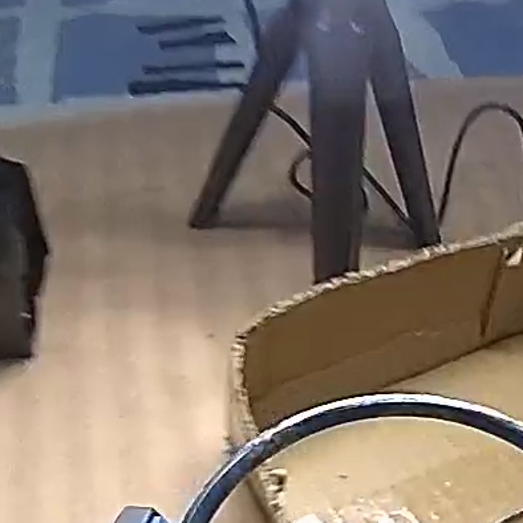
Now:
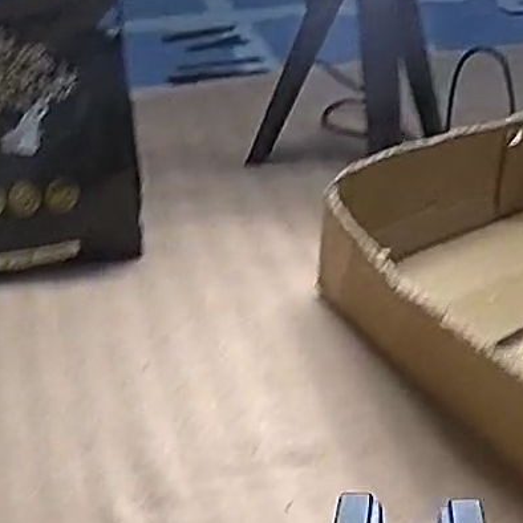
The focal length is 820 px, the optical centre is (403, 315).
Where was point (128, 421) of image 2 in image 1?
out of view
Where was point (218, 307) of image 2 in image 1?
[102, 452]
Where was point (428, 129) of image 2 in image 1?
[412, 209]
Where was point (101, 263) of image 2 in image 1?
out of view
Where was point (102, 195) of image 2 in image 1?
out of view
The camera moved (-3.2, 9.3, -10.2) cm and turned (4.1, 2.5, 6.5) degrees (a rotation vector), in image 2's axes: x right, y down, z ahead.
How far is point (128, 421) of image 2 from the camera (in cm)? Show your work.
Match in image 1: out of view, so can't triangulate
Depth by eye ≈ 33.4 cm
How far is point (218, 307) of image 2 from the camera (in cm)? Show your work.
Match in image 1: (102, 452)
Lens distortion: too large to triangulate
Depth by eye ≈ 39.5 cm
